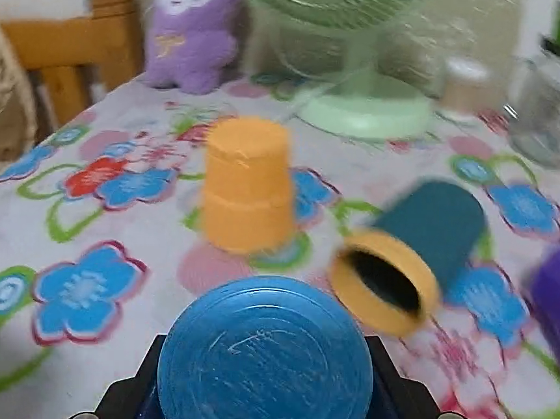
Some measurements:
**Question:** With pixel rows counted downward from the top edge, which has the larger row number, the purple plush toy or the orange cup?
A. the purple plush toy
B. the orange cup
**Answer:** B. the orange cup

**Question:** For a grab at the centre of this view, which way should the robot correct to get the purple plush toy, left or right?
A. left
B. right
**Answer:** A. left

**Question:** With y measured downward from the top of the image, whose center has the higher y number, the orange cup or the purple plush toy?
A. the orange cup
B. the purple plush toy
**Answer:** A. the orange cup

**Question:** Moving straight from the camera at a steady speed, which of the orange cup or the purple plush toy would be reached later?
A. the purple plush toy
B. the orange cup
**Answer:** A. the purple plush toy

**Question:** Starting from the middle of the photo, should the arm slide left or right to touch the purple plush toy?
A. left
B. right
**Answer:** A. left

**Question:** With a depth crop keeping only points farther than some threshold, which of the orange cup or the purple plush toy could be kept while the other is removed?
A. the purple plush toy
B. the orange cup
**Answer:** A. the purple plush toy

